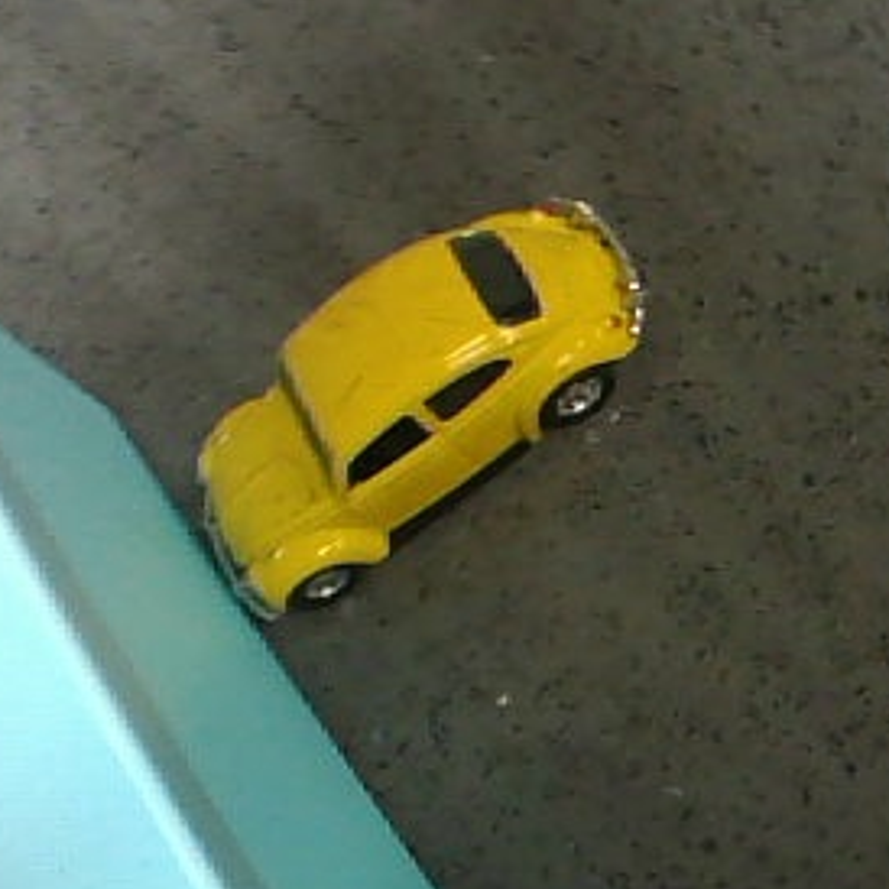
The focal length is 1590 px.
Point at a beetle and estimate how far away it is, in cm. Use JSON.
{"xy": [423, 407], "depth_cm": 32.9}
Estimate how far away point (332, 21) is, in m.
0.413
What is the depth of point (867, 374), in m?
0.318
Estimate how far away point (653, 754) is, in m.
0.320
